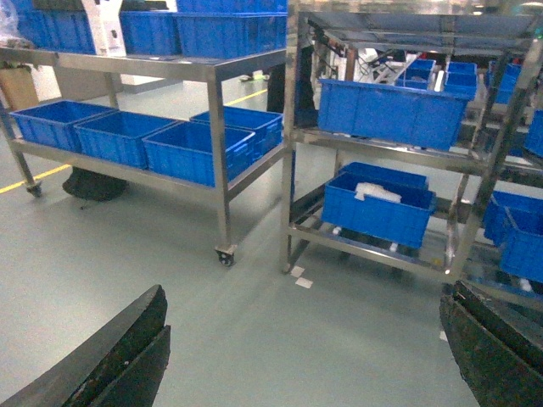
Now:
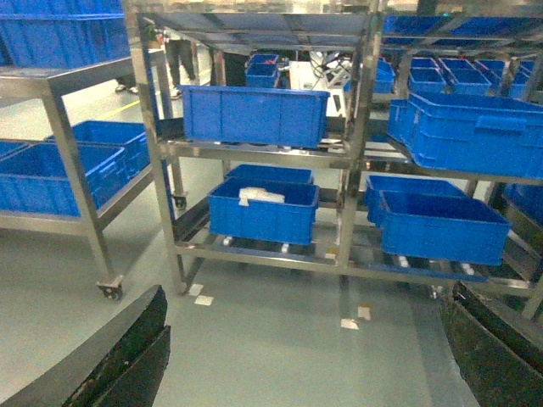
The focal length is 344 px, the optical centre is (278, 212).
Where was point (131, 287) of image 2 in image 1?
[241, 258]
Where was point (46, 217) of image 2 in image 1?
[186, 184]
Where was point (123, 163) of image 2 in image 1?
[252, 146]
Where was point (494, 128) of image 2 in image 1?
out of view
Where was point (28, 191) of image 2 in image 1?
[177, 159]
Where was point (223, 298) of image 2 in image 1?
[322, 285]
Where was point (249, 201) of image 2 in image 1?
[364, 196]
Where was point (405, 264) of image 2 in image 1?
[528, 289]
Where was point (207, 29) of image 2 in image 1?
[354, 28]
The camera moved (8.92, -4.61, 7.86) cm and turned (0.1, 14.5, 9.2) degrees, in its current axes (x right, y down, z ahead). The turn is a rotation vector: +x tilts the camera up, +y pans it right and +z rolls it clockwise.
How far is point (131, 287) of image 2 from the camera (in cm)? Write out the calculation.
Match in image 1: (241, 258)
Lens distortion: small
Corrected for the turn = (241, 258) rotated by (-0.1, -14.5, -9.2) degrees = (157, 274)
Disparity in x = 157 - 131 = 26 px
Pixels from centre = 157 - 278 = -121 px
Depth = (focal length × move right - pixels from centre × move ahead) / disparity = (344 × 8.92 - (-121) × 7.86) / 26 = (3068.48 - (-951.06)) / 26 = 4019.54 / 26 = 154.6 cm
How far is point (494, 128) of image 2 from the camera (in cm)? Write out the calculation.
Match in image 1: out of view, so can't triangulate
Depth by eye ≈ 83.3 cm
